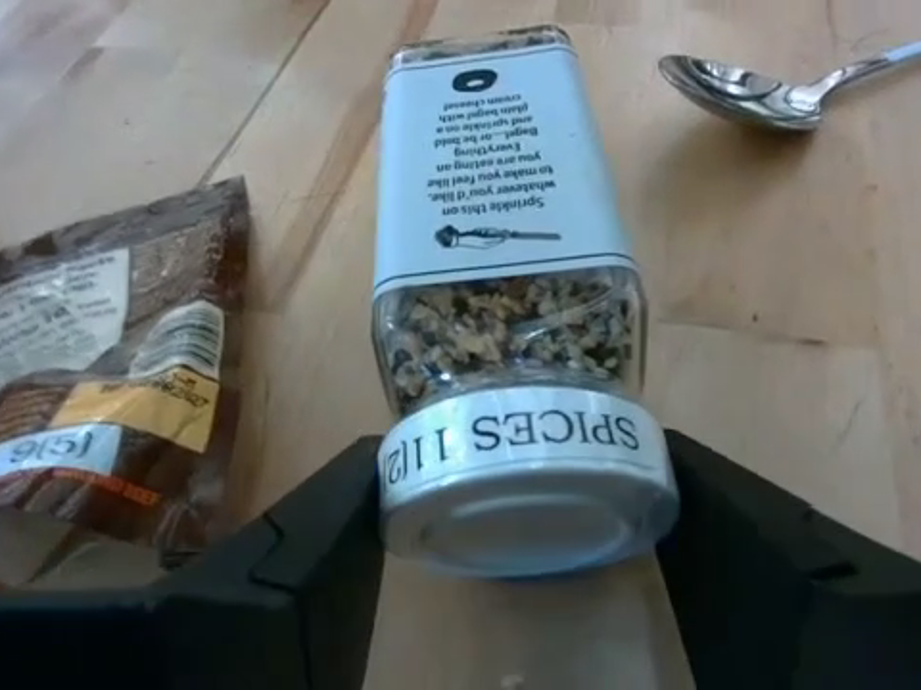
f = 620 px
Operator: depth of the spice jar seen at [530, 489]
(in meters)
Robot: Roughly 0.078 meters from the viewpoint.
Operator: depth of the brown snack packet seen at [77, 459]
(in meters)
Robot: Roughly 0.091 meters from the viewpoint.
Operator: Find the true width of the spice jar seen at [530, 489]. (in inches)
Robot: Around 1.6 inches across.
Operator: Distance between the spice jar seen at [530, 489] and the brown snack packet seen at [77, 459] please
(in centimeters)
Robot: I get 6.7 centimeters.
